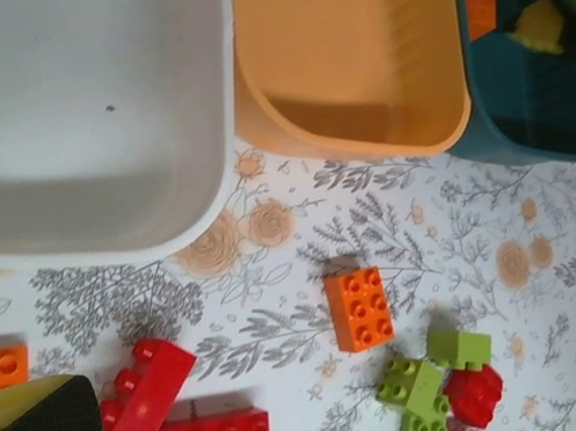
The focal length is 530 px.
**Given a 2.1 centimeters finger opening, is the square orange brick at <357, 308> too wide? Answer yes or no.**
Yes.

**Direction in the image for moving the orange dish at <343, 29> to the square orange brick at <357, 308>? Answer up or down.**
Down.

